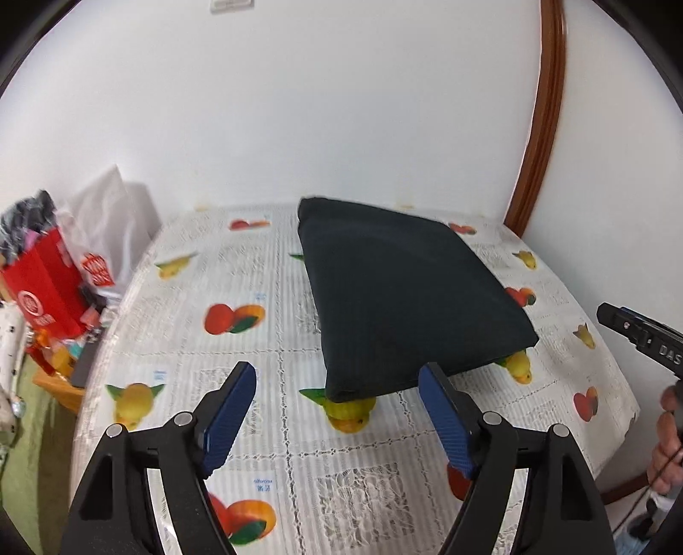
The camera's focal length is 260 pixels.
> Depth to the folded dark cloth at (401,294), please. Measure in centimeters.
29 centimeters
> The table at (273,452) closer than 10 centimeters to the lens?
no
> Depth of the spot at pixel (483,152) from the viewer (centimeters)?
54 centimeters
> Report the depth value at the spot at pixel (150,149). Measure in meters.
0.41 meters
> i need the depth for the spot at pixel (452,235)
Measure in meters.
0.39 meters
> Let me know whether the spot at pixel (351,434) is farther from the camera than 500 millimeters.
no
